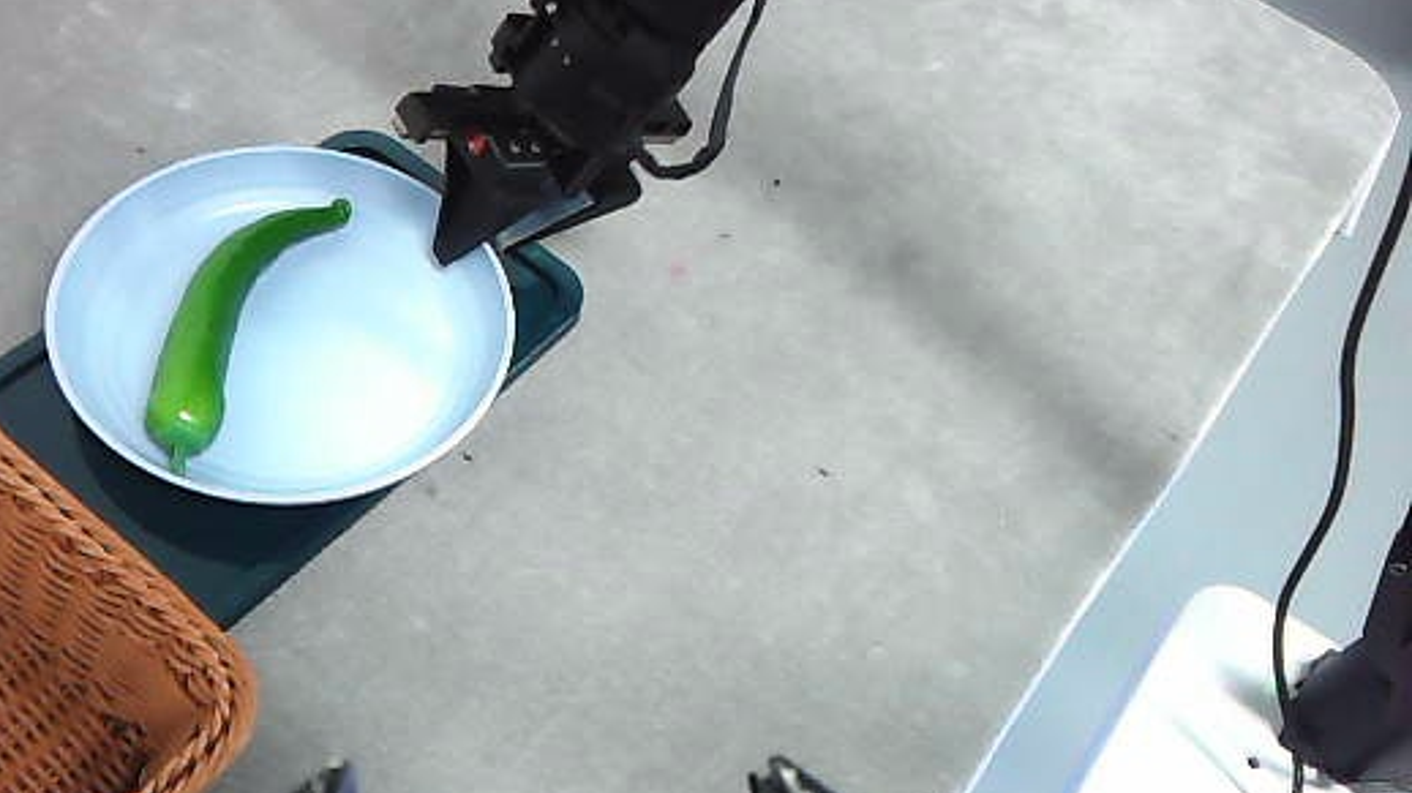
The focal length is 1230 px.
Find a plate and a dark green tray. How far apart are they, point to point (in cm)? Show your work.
Plate: pixel (372, 347), depth ≈ 57.8 cm
Dark green tray: pixel (227, 551), depth ≈ 51.7 cm
Offset across the image ≈ 10.8 cm
Depth offset = 57.8 - 51.7 = 6.1 cm
Straight-line distance = sqrt(offset across the image^2 + depth offset^2) = sqrt(10.8^2 + 6.1^2) = 12.4 cm
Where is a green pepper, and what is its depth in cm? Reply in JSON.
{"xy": [186, 407], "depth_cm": 51.8}
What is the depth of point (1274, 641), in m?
0.553
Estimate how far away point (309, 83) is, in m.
0.666
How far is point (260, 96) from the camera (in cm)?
65.7
